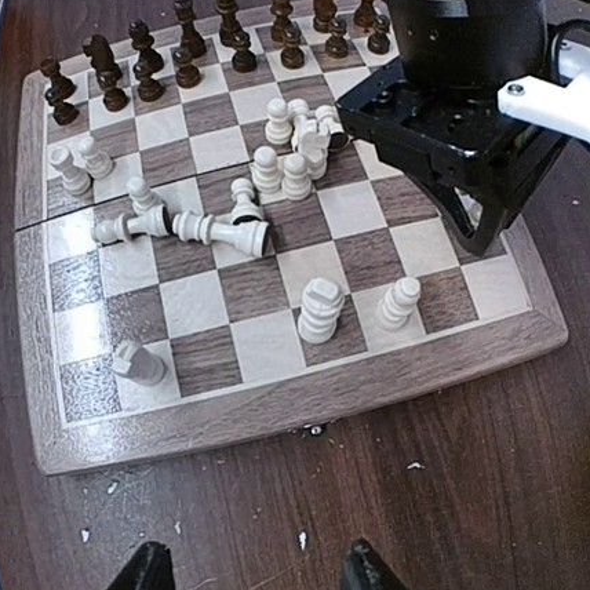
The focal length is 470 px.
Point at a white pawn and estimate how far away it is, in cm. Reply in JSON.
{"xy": [397, 305], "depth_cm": 20.6}
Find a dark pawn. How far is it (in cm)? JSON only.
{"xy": [189, 77], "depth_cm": 26.9}
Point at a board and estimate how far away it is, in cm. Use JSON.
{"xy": [214, 309], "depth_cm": 23.0}
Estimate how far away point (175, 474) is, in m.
0.232
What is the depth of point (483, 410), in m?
0.227
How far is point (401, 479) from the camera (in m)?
0.221
